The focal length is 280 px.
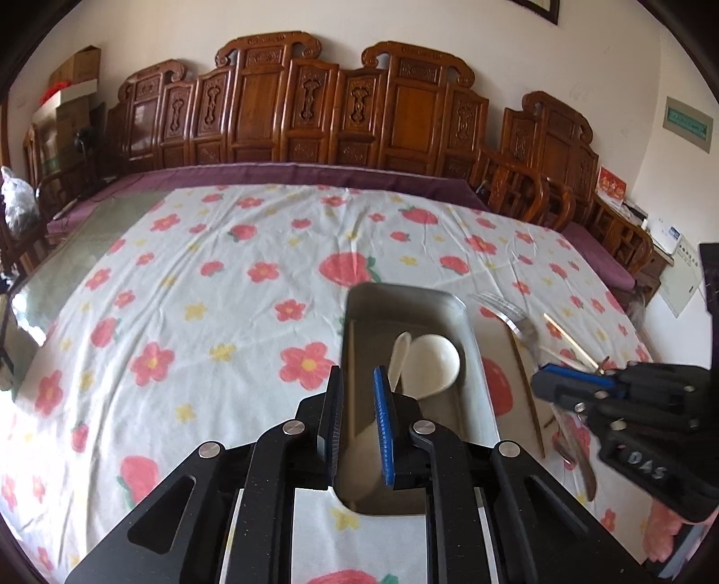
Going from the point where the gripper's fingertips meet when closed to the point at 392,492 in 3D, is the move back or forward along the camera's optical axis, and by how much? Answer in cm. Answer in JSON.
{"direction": "forward", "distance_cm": 4.9}

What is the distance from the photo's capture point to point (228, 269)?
0.34 m

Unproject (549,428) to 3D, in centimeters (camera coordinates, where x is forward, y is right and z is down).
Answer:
(22.5, 20.6, 13.3)

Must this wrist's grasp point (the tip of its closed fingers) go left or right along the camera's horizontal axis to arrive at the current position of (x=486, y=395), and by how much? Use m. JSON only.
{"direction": "right", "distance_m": 0.102}

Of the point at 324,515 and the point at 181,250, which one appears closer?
the point at 324,515

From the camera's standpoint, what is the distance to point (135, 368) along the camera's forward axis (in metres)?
0.22

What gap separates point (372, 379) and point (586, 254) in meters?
1.06

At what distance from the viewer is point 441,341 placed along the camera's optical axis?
0.26 meters

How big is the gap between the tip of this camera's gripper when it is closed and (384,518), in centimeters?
13.2

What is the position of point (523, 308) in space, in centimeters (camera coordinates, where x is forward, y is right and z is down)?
(36.3, 24.7, 0.4)

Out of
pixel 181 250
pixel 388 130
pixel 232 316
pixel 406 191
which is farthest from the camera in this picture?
pixel 388 130

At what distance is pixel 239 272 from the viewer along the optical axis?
34.3cm

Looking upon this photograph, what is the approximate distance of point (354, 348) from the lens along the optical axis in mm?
276

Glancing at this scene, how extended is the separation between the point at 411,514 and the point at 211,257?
1.303ft

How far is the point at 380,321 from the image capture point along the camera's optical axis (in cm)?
30.4

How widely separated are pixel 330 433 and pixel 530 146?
5.023 feet

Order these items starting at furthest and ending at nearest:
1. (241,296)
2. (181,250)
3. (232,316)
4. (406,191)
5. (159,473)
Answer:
(406,191) > (181,250) > (241,296) > (232,316) > (159,473)

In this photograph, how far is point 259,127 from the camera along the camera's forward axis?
1.00 metres

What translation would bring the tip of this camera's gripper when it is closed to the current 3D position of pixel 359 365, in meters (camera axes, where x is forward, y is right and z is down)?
(0.132, 0.000, 0.023)

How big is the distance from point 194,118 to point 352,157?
828 mm

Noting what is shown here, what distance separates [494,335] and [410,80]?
118.4 cm

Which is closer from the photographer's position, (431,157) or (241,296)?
(241,296)

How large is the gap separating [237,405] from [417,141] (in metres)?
1.23

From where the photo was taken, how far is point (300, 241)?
16.16 inches

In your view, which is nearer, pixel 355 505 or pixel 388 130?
pixel 355 505

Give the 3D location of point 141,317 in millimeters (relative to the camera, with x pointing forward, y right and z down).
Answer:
(264, -270, 14)

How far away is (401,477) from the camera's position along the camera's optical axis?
63mm
